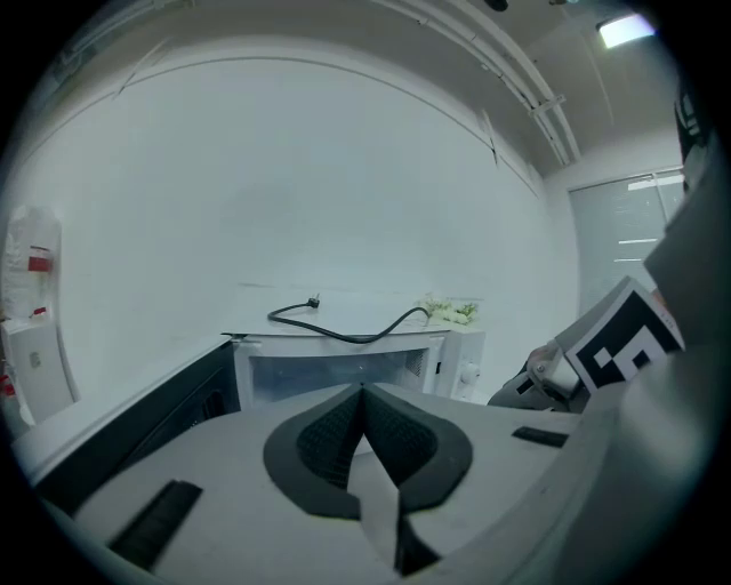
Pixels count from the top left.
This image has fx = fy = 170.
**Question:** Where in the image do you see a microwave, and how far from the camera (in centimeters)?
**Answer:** (344, 369), 52.4 cm

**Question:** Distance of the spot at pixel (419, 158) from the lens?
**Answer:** 65.7 cm.

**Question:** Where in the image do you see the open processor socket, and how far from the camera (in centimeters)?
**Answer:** No open processor socket in this image.

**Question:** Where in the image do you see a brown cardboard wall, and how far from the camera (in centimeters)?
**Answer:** Not in frame.

